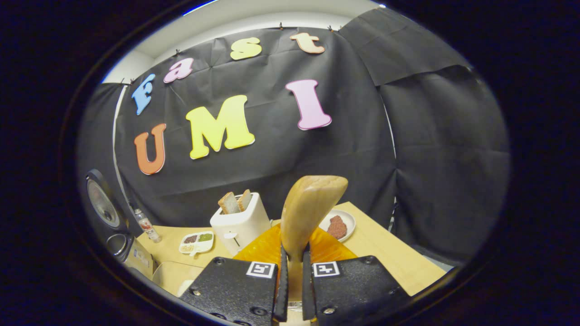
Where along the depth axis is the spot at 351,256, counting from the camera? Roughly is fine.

approx. 7 centimetres

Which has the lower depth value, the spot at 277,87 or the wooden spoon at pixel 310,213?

the wooden spoon at pixel 310,213

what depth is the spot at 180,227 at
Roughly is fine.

approx. 60 centimetres

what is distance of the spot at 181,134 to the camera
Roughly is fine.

approx. 60 centimetres

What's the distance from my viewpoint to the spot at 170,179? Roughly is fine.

approx. 59 centimetres

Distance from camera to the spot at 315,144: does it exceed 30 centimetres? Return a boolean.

true

